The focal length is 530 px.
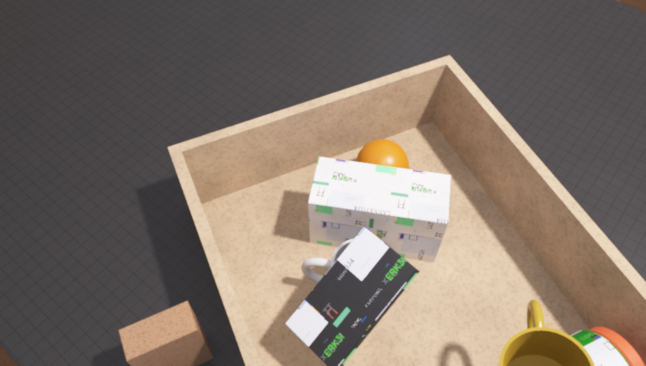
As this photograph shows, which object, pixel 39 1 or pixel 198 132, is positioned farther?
pixel 39 1

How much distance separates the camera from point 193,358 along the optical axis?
59.5 cm

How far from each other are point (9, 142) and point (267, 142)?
418 millimetres

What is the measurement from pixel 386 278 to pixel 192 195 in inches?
9.35

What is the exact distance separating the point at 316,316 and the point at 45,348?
13.04 inches

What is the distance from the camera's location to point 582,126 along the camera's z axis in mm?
823

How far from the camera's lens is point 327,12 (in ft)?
3.24

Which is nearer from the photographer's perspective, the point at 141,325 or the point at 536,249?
the point at 141,325

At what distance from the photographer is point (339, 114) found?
0.72 meters

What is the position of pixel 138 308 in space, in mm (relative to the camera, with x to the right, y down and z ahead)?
(-227, 154, 656)

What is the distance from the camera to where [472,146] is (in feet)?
2.43

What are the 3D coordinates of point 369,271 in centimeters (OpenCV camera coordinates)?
(4.9, 9.2, 55.6)

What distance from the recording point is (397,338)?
630mm

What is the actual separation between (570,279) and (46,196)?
0.70 m

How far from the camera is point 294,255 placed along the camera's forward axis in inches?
27.30

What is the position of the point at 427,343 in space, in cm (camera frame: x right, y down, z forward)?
(12.3, 18.8, 62.6)

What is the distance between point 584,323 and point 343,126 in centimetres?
39.0

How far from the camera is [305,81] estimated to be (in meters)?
0.88

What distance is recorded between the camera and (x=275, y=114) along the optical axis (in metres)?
0.68

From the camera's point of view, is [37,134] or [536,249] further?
[37,134]

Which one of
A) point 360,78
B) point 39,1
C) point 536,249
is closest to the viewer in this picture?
point 536,249

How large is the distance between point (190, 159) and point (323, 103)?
0.18 meters

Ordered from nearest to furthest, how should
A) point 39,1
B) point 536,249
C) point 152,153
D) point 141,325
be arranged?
point 141,325
point 536,249
point 152,153
point 39,1
